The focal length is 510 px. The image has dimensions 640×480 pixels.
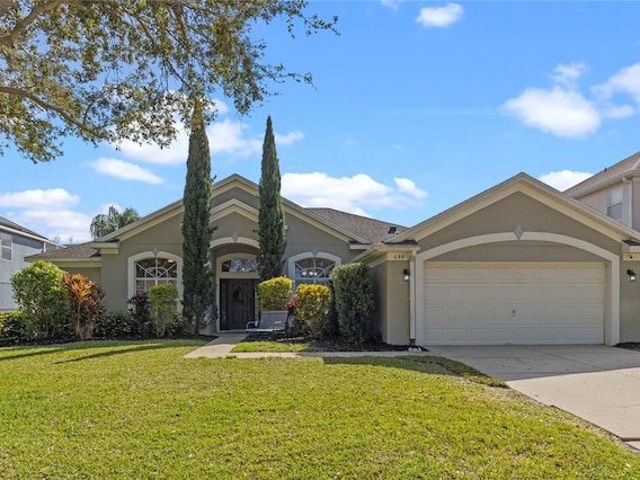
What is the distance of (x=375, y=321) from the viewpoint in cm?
1352

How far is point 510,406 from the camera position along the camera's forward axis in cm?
624

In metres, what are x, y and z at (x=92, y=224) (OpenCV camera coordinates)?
(-15.35, -1.02, 34.39)

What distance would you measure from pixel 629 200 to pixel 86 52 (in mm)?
19356

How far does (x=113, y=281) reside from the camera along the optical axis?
17.3 m

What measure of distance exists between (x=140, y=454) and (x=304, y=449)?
1.56 m

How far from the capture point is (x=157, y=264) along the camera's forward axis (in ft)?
57.7

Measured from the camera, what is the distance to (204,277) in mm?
16103

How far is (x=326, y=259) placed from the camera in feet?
58.1

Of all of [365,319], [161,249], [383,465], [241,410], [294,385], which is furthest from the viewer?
[161,249]

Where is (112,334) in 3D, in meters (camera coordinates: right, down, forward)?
(-5.98, 2.71, 14.63)

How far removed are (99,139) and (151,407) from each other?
5.42m

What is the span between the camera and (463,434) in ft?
16.8

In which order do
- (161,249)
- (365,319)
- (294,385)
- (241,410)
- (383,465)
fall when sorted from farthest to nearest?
(161,249) → (365,319) → (294,385) → (241,410) → (383,465)

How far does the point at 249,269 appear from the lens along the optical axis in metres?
19.6

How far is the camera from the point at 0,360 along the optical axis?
1029cm

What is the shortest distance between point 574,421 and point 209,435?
4.04m

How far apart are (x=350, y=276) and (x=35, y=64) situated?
311 inches

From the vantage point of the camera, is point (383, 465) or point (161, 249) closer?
point (383, 465)

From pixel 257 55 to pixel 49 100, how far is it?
13.7 feet

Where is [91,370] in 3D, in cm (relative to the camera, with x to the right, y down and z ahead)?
(-391, 223, 871)

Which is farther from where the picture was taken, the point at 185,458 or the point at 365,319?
the point at 365,319

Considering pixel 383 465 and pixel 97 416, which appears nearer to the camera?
pixel 383 465
